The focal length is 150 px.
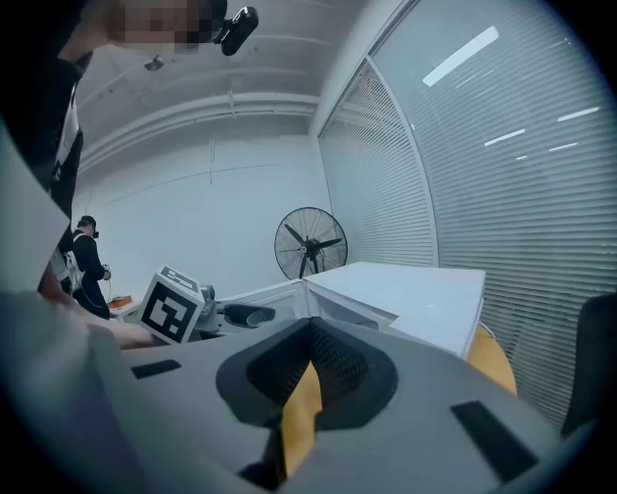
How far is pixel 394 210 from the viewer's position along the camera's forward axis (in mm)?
818

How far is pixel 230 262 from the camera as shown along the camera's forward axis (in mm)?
1533

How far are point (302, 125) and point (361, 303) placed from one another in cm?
235.2

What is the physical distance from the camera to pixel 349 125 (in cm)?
100.8

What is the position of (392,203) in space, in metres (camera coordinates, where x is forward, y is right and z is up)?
(0.825, 0.518, 0.270)

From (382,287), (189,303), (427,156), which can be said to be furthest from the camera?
(427,156)

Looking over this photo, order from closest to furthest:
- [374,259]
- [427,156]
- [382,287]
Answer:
1. [382,287]
2. [427,156]
3. [374,259]

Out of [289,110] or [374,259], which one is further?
[289,110]

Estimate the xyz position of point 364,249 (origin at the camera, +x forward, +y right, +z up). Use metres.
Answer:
(1.169, 0.461, -0.021)

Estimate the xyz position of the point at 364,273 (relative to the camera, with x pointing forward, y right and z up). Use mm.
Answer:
(425, 169, -81)

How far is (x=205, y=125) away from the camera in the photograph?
4.673ft

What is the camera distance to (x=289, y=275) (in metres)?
1.48

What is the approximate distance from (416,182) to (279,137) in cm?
179.0

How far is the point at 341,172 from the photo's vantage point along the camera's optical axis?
1282 millimetres

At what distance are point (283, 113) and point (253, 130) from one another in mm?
480

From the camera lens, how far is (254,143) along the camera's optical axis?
1.60 metres

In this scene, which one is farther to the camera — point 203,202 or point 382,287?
point 203,202

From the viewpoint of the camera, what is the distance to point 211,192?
1482 millimetres

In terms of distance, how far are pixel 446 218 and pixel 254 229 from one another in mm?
1637

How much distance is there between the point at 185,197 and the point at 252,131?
3.878 feet

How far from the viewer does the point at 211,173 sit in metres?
1.48

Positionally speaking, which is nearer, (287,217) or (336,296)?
(336,296)

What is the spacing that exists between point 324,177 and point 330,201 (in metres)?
0.29
